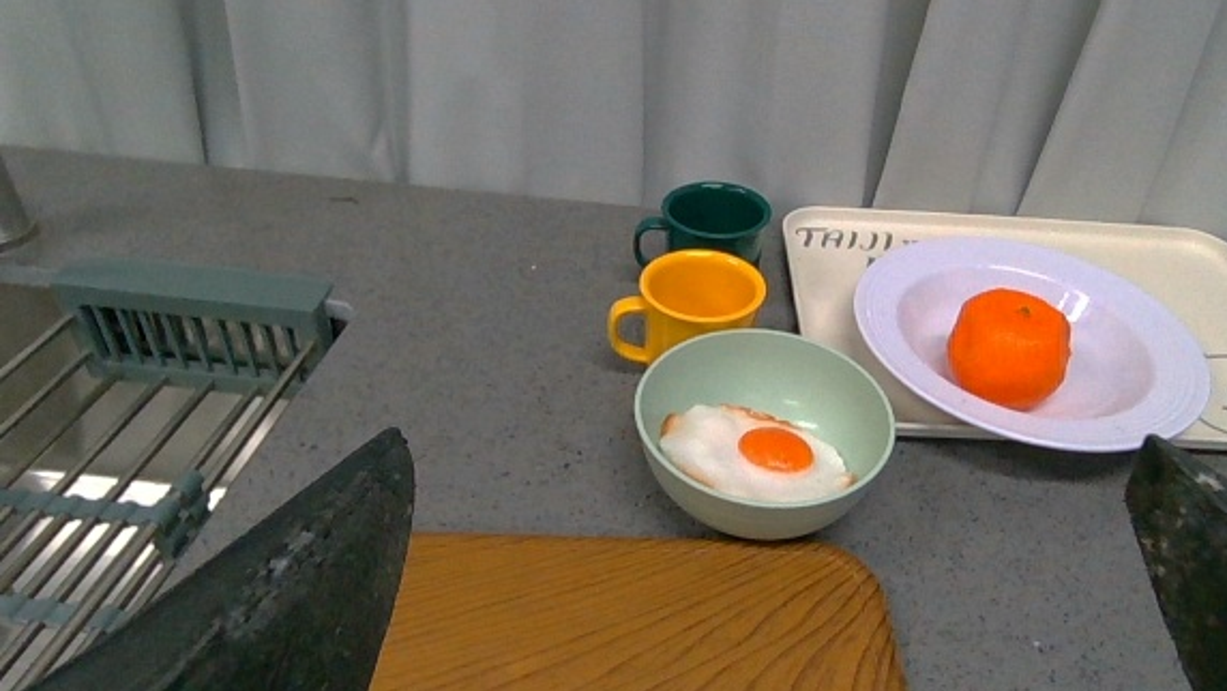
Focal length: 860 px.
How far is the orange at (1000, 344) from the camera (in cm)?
50.2
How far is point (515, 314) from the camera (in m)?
0.604
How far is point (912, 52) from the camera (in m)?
0.664
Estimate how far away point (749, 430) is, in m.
0.473
